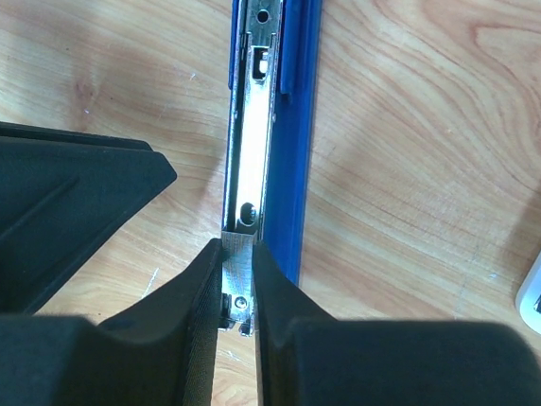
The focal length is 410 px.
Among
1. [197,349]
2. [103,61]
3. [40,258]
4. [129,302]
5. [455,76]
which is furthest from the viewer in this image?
[129,302]

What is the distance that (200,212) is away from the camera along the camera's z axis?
19.2cm

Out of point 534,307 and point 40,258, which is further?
point 534,307

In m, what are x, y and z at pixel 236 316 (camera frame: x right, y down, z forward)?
(-0.012, 0.040, 0.146)

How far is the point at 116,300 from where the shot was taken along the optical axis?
8.52 inches

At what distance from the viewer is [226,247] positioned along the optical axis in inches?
5.67

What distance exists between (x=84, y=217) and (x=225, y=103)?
0.076 metres

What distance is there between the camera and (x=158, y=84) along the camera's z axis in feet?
0.596

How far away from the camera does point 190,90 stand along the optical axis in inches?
7.03

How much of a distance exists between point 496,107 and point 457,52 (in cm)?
2.5

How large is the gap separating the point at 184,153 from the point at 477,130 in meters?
0.122

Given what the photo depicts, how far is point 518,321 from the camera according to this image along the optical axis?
0.169 metres

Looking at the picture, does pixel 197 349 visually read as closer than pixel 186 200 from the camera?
Yes

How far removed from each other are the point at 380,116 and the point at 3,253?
143mm

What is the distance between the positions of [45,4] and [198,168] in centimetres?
10.7

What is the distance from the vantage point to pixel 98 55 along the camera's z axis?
0.185 metres

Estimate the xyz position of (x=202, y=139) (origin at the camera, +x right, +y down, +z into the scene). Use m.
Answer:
(-0.031, -0.029, 0.183)

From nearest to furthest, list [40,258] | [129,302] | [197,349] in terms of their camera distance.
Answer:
1. [197,349]
2. [40,258]
3. [129,302]

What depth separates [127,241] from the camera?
0.206 meters

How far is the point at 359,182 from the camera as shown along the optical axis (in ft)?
0.561

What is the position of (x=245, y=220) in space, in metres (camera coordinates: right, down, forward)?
(-0.009, 0.006, 0.147)

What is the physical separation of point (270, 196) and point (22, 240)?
0.084 meters

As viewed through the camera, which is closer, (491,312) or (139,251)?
(491,312)
